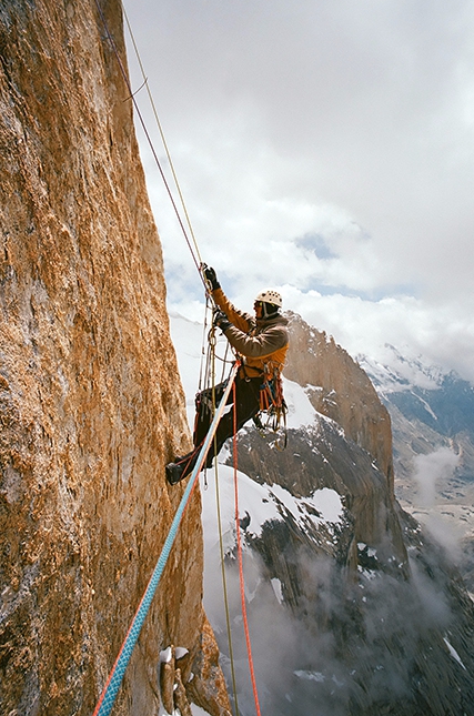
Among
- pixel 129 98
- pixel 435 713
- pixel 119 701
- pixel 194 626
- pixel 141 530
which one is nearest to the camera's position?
pixel 119 701

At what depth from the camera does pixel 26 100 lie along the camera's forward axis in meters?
2.50

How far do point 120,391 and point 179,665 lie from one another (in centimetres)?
427

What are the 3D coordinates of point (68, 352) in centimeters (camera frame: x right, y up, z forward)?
(-112, 4, 277)

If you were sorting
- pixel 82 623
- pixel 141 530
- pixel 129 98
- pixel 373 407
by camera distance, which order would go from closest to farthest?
pixel 82 623 → pixel 141 530 → pixel 129 98 → pixel 373 407

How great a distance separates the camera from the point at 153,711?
462 centimetres

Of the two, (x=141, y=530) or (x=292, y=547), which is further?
(x=292, y=547)

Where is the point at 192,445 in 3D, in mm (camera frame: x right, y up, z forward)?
(-672, -1302, 6415)

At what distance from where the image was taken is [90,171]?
11.6ft

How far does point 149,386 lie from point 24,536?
2564mm

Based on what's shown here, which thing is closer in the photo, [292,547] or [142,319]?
[142,319]

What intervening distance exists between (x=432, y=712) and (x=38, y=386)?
1768 inches

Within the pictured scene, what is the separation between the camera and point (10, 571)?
1.94 meters

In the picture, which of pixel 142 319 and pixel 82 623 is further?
pixel 142 319

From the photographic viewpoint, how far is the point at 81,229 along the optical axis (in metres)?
3.20

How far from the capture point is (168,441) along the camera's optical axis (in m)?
5.31

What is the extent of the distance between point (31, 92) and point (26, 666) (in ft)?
10.5

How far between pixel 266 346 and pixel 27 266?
9.49 feet

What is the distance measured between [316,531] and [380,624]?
10.4m

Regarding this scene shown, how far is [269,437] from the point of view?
36.9 m

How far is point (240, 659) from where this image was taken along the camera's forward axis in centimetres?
2307

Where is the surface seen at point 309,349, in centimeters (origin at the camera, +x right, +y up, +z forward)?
(925, 126, 5434)

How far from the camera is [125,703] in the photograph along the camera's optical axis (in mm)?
3615
